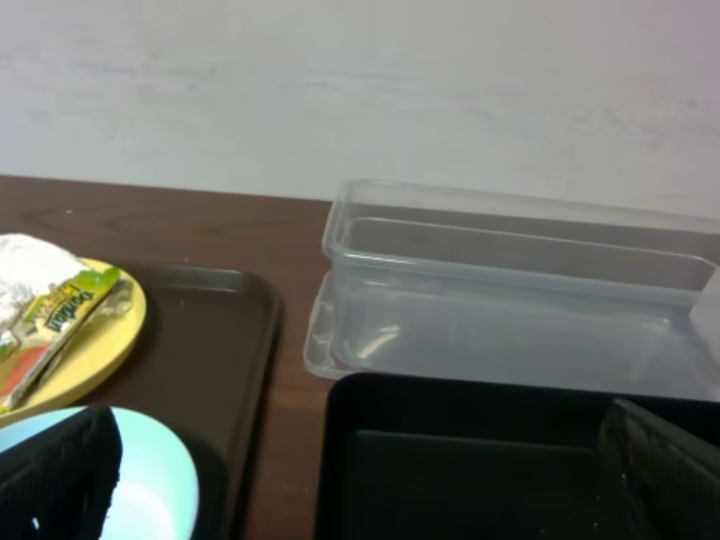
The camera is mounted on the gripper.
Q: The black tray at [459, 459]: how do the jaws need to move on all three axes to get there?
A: 6.5 centimeters to the right; 15.5 centimeters down; 14.6 centimeters forward
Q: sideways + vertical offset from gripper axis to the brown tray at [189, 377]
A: 11.0 centimeters to the left; 13.4 centimeters down
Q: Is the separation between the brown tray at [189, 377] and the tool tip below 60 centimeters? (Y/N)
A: Y
